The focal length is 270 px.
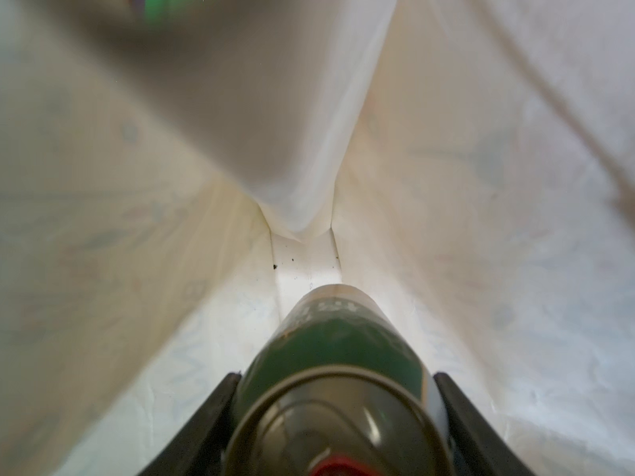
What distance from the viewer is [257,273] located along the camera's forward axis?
0.29 meters

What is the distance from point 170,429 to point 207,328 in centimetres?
9.2

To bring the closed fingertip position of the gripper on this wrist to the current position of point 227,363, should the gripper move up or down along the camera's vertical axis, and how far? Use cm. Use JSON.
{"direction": "down", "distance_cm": 6.7}

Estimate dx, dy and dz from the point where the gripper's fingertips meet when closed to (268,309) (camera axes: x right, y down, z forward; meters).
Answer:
(-0.057, 0.019, 0.190)

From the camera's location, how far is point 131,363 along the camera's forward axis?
275 millimetres

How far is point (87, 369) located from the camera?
0.895ft

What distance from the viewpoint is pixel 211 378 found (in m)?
0.27

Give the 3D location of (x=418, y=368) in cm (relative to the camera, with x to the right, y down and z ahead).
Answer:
(3.1, 3.7, 7.8)

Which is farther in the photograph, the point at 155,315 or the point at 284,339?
the point at 155,315

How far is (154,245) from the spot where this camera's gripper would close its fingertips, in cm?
26.7

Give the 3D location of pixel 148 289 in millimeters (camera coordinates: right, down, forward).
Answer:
(-170, 49, 285)

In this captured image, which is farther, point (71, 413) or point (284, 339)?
point (71, 413)

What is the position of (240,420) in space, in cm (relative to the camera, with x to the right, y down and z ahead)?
(-1.9, 4.3, 6.8)

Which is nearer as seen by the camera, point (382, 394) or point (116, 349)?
point (382, 394)

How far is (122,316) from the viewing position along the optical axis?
28.1 cm

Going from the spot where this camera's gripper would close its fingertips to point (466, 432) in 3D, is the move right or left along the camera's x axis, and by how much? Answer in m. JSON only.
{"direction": "right", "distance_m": 0.031}

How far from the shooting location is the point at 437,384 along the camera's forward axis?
0.08 m

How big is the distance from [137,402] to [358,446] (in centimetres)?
29.4

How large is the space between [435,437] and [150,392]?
0.30m

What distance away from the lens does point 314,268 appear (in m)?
0.29

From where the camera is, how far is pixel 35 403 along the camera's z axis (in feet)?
0.87

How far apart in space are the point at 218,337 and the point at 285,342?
22.9cm

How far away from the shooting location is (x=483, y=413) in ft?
0.88

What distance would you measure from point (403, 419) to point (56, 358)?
346mm

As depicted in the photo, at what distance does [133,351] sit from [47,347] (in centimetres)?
7.7
